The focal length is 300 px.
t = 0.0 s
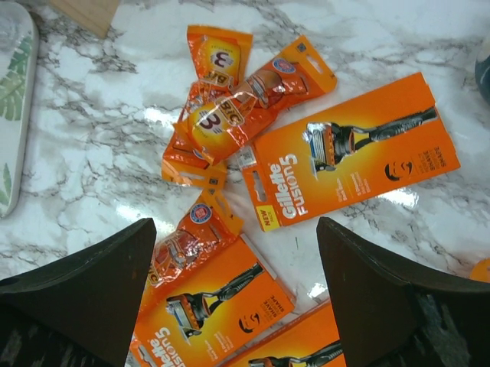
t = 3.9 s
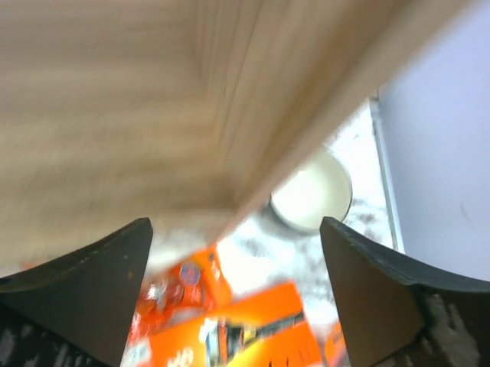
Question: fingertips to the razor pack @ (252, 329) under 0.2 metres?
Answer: No

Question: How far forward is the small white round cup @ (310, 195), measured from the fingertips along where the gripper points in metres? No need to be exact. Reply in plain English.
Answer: About 0.17 metres along the axis.

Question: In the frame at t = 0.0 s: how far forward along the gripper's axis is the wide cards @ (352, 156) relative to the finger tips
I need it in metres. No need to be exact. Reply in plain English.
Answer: The wide cards @ (352, 156) are 0.13 metres ahead.

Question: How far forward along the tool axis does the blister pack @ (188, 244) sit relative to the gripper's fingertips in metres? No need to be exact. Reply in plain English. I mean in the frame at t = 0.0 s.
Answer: Approximately 0.08 metres.

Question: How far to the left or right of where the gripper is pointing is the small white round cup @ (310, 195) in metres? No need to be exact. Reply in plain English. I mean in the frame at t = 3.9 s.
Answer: 0.09 metres right or so.

